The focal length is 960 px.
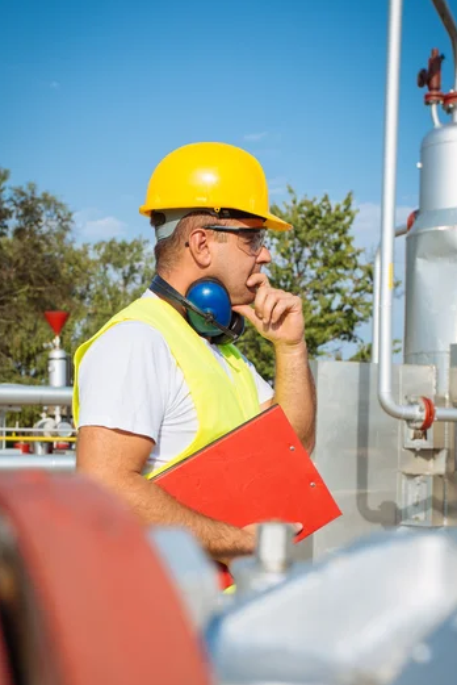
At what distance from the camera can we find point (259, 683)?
656mm

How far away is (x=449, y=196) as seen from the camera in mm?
5534

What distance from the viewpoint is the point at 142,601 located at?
57 centimetres

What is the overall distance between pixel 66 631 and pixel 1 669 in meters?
0.06

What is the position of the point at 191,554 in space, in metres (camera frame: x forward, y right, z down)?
(0.68, -0.03, 0.15)

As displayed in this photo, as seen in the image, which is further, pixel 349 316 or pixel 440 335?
pixel 349 316

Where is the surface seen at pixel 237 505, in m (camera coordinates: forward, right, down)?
(2.69, 0.02, 0.46)

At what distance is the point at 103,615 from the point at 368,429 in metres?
4.83

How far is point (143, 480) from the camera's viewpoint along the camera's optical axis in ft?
8.35

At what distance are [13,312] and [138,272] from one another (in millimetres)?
17666

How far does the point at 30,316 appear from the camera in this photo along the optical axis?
29061 millimetres

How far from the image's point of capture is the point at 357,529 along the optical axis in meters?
5.27

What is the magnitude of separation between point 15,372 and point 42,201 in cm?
564

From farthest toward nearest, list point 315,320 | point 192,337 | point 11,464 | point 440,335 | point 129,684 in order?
1. point 315,320
2. point 440,335
3. point 11,464
4. point 192,337
5. point 129,684

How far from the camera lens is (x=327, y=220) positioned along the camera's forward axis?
28108 millimetres

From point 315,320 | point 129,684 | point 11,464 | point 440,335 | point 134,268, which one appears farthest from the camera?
point 134,268

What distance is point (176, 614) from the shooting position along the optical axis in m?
0.58

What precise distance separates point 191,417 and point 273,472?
0.29 metres

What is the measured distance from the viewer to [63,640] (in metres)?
0.53

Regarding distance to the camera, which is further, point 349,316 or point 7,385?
point 349,316

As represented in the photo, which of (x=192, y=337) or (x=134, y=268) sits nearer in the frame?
(x=192, y=337)

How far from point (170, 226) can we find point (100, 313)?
34.9m

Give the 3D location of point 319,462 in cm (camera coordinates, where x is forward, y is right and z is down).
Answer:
(521, 50, 65)
